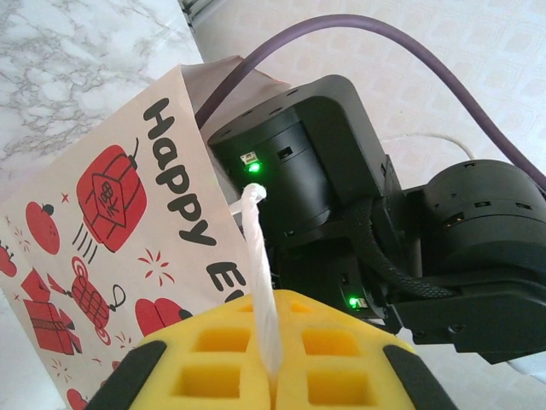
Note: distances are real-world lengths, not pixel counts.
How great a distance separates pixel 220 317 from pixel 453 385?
0.724m

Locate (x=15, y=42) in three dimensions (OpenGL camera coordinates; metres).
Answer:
(-0.272, 0.171, -0.352)

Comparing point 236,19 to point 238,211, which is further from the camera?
point 236,19

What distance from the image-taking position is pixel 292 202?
144 millimetres

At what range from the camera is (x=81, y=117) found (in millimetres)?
386

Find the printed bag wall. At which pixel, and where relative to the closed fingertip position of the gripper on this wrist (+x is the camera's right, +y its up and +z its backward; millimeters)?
(94, 223), offset (-96, 19, -82)

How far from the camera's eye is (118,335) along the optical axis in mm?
207

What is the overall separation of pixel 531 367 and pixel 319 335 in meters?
0.139

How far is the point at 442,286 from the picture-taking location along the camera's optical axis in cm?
12.5

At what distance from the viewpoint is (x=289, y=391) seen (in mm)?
51

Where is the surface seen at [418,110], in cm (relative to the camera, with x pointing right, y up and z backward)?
(24.0, 15.2, -54.3)

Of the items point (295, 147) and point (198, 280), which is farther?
point (198, 280)

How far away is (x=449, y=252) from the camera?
5.05 inches

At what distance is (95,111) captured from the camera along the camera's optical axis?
1.324ft

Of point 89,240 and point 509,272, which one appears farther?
point 89,240

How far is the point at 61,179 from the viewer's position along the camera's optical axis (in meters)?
0.176

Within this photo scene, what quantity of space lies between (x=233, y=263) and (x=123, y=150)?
71mm

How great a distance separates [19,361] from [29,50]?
31.5 centimetres
